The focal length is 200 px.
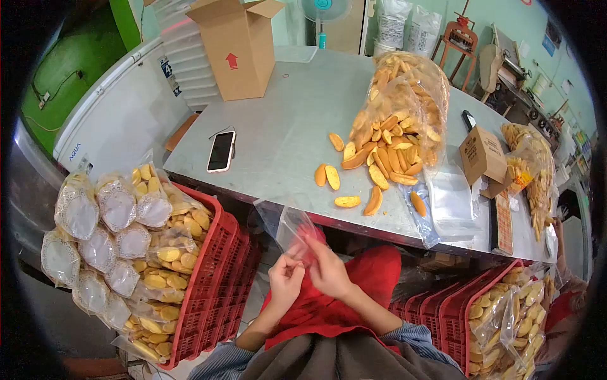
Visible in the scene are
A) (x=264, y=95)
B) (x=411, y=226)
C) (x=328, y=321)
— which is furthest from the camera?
(x=264, y=95)

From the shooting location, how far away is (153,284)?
354mm

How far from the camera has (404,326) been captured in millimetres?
305

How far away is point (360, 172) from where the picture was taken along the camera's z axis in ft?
1.889

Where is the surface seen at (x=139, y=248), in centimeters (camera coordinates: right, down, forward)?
(-43.0, 14.3, 34.4)

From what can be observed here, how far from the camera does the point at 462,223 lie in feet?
1.565

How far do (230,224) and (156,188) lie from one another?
287 millimetres

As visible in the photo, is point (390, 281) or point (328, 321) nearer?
point (328, 321)

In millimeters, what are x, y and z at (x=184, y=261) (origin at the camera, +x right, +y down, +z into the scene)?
(-314, 174, 403)

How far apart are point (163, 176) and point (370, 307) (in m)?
0.692

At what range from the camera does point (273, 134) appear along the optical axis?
0.666 metres

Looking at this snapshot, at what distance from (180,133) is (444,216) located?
1312mm

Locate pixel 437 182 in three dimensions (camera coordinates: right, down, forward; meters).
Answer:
(0.414, -0.034, 0.521)

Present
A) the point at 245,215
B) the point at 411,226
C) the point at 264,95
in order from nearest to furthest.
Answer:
the point at 411,226 → the point at 264,95 → the point at 245,215

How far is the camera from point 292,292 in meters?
0.326

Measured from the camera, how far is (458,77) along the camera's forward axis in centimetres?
196.6

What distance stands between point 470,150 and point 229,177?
0.892 metres

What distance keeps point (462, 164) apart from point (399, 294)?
0.720 m

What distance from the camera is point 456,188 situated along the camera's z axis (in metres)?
0.517

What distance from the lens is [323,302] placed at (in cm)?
47.1

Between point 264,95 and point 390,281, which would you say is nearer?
point 390,281

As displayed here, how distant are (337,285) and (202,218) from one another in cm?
38.6

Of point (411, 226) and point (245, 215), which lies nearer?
point (411, 226)
